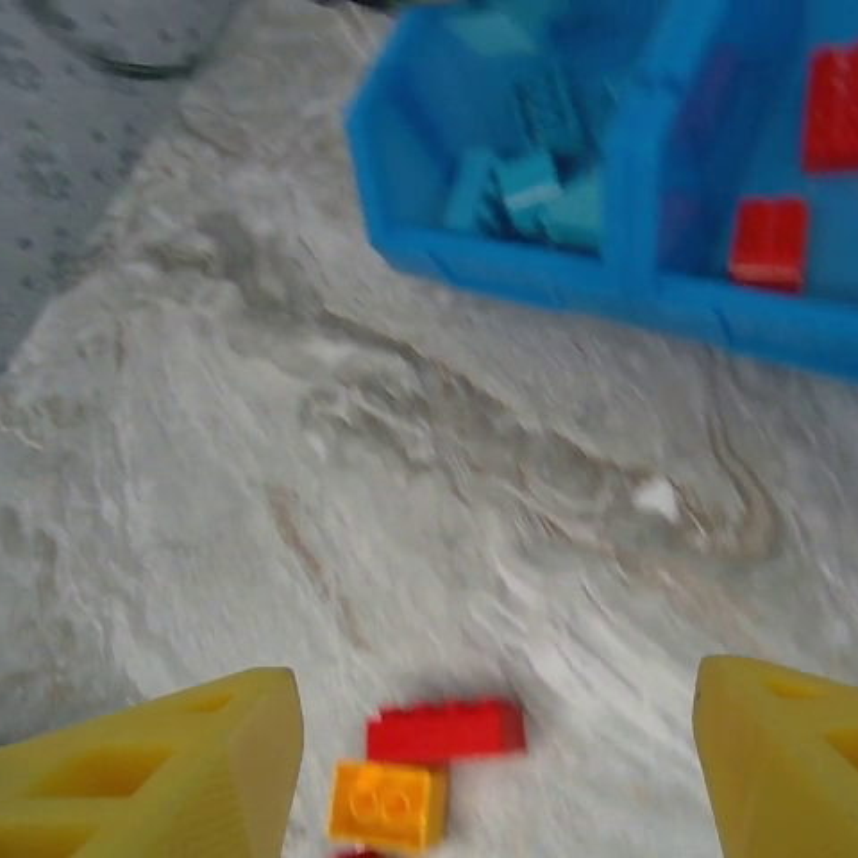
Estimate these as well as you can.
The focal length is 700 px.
- the red brick near (444, 731) offset above or below gripper aim (wrist camera): 16.8 centimetres down
- horizontal and vertical fingertip correction for the orange brick near (388, 803): 4.4 centimetres left; 20.3 centimetres down
- gripper lateral delta to the red brick near (444, 731): 1.9 centimetres left
- end effector to the orange brick near (388, 803) axial: 13.4 centimetres
